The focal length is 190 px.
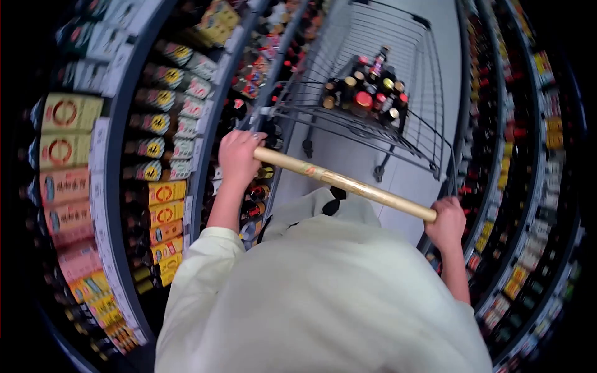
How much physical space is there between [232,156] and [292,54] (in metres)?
0.859

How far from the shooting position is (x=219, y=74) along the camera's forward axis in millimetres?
463

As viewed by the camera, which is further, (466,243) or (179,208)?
(466,243)

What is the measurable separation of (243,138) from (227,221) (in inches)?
6.33

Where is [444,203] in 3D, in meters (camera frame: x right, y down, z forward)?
(0.295, 0.041, 0.318)

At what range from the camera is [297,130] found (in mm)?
1240

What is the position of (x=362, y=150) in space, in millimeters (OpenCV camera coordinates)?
(400, -222, 1236)

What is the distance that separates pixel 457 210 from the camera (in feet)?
0.947

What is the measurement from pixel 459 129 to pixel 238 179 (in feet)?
5.012

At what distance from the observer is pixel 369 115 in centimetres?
79.9

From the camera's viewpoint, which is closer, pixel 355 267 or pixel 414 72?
pixel 355 267

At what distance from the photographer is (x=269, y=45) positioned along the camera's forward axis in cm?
68.1

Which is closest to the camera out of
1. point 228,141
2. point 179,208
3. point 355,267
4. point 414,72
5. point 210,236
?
point 355,267

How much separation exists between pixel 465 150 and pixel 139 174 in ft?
5.319

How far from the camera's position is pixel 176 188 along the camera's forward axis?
0.477m

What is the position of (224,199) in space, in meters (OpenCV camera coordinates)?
(-0.152, 0.031, 0.342)

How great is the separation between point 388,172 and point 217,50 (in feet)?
3.727

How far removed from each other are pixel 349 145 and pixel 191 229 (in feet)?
3.486

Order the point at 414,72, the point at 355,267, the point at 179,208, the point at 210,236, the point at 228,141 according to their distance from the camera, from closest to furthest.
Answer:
the point at 355,267 → the point at 210,236 → the point at 228,141 → the point at 179,208 → the point at 414,72

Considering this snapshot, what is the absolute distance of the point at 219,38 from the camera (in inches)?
16.62

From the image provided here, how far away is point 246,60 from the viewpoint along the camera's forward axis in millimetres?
613

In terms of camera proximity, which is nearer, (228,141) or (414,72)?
(228,141)

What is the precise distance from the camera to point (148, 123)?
326 millimetres
